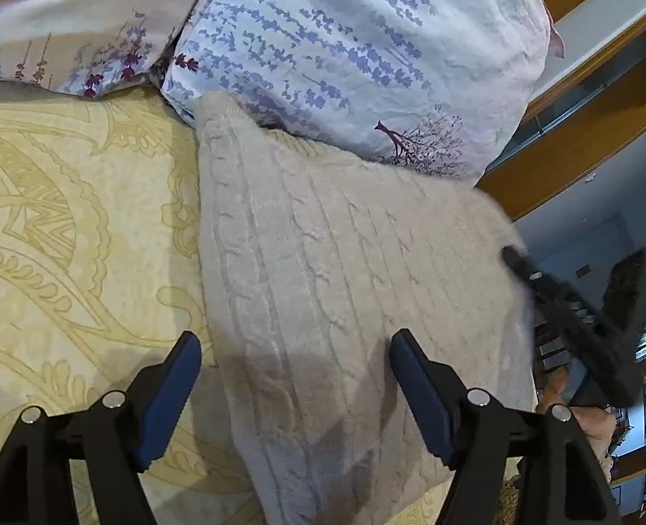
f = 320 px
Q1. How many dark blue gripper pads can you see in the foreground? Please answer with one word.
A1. Two

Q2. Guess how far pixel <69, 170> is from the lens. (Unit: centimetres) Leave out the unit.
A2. 11.4

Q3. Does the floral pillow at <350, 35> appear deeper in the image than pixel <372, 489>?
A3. yes

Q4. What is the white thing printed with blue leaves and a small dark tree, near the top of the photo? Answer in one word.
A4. Pillow

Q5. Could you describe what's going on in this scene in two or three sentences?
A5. Black gripper jaws with dark blue pads reach over a cream, cable-knit item lying on a yellow patterned bed cover. White pillows with floral and branch prints rest beyond it. On the right, a tilted view of the room shows wooden trim, a hand and some black equipment.

